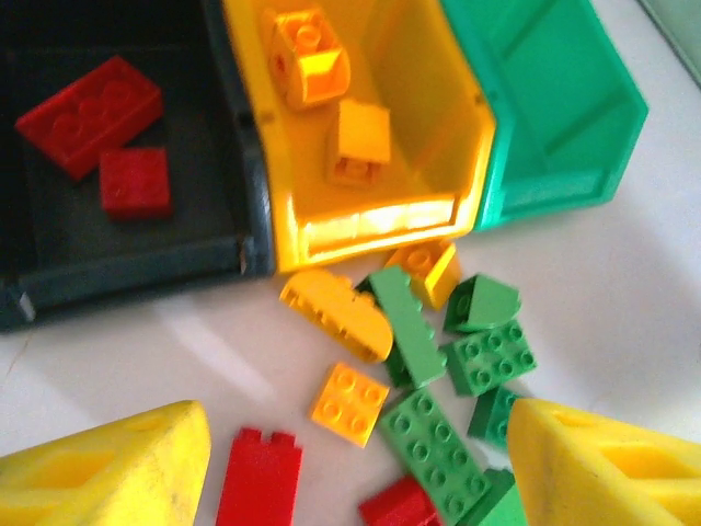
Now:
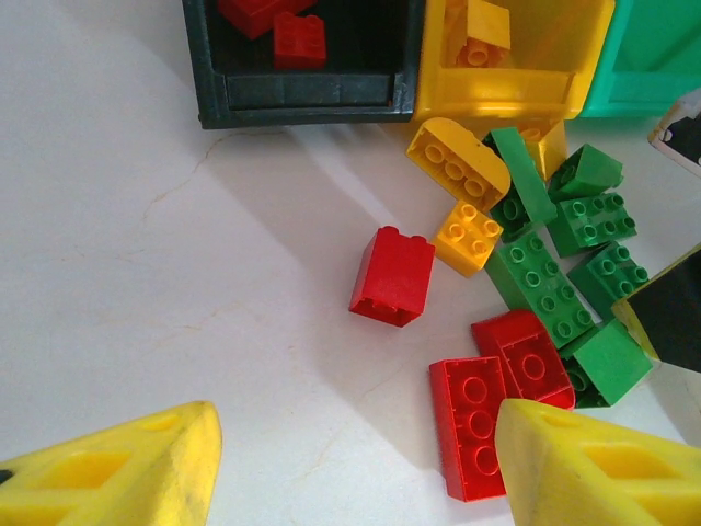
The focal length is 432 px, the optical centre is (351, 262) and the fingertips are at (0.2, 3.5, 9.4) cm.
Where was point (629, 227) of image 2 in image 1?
[528, 363]
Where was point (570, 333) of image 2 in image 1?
[462, 510]
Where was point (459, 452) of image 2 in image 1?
out of view
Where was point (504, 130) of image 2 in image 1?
[385, 273]
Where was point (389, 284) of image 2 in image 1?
[248, 511]
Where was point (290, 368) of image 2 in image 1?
out of view
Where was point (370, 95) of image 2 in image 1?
[215, 264]
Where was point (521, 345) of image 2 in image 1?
out of view
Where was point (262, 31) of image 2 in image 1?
[89, 168]
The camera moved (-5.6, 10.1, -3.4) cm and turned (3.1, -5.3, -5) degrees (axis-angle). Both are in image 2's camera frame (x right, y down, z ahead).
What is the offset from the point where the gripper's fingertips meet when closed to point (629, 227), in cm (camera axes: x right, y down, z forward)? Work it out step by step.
Match in image 1: (528, 363)
Lens distortion: small
Corrected for the turn = (528, 363) rotated by (-3.1, 5.3, 5) degrees = (569, 411)
Shift in y = 411 - 227 = 184 px
Pixels from centre = 411 - 262 = 149 px
Depth = (focal length * move down - pixels from centre * move ahead) / shift = (432 * 10.1 - 149 * (-3.4)) / 184 = (4363.2 - (-506.6)) / 184 = 4869.8 / 184 = 26.5 cm
Right of the camera ≈ 17.3 cm
Down from the camera ≈ -2.2 cm
From the fingertips = (right, down, depth) - fingertips = (17.3, -2.2, 26.5) - (0.2, 3.5, 9.4) = (17.1, -5.7, 17.1) cm
Between the fingers? no
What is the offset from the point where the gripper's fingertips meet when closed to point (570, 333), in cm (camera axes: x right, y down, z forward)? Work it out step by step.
Match in image 1: (462, 510)
Lens distortion: small
Corrected for the turn = (462, 510) rotated by (-3.1, 5.3, 5) degrees = (486, 561)
Shift in y = 561 - 333 = 228 px
Pixels from centre = 561 - 262 = 299 px
Depth = (focal length * move down - pixels from centre * move ahead) / shift = (432 * 10.1 - 299 * (-3.4)) / 228 = (4363.2 - (-1016.6)) / 228 = 5379.8 / 228 = 23.6 cm
Right of the camera = (x - centre x) * depth / focal length = (570 - 351) * 23.6 / 432 = 12.0 cm
Down from the camera = (y - centre y) * depth / focal length = (333 - 262) * 23.6 / 432 = 3.9 cm
From the fingertips = (right, down, depth) - fingertips = (12.0, 3.9, 23.6) - (0.2, 3.5, 9.4) = (11.8, 0.4, 14.2) cm
Between the fingers? no
